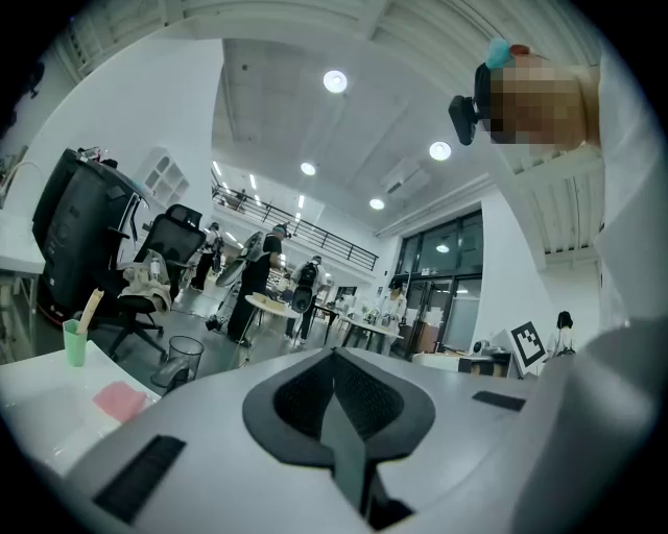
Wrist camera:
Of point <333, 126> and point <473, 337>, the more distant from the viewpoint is point <333, 126>.
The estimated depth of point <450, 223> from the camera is 4.44 m.
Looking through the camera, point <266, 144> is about 4.66 m away.
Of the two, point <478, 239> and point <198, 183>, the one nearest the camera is point <198, 183>.
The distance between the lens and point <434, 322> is 3.69 m.
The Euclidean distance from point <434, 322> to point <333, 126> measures 6.28 m.
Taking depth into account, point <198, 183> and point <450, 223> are 7.09 m apart.
